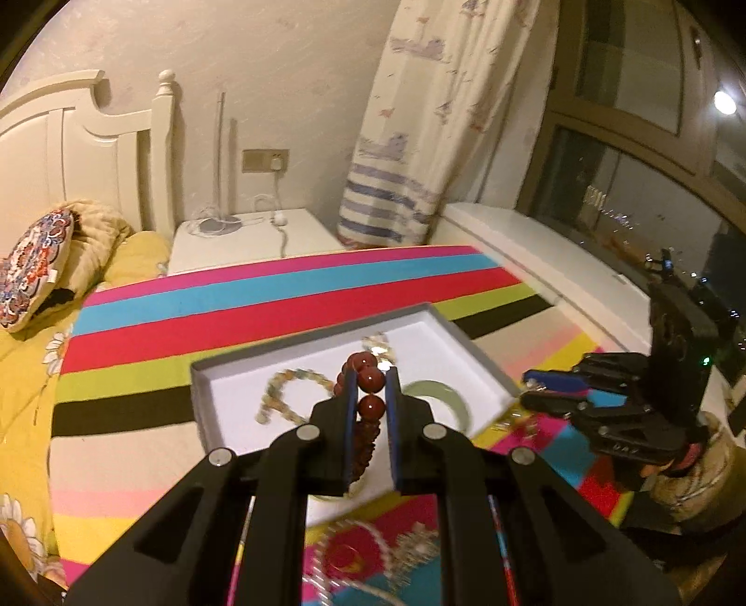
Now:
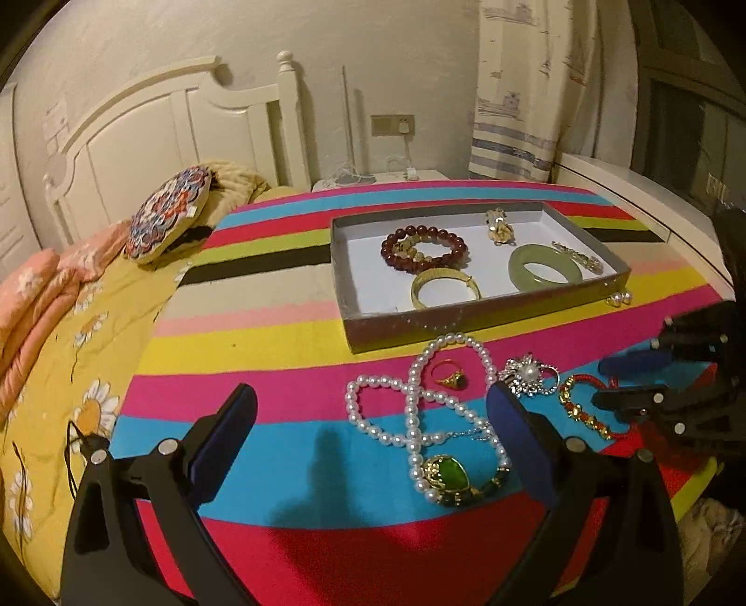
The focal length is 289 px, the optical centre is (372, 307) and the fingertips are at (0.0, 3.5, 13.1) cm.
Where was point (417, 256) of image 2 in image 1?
[288, 414]
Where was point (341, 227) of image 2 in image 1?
[203, 370]
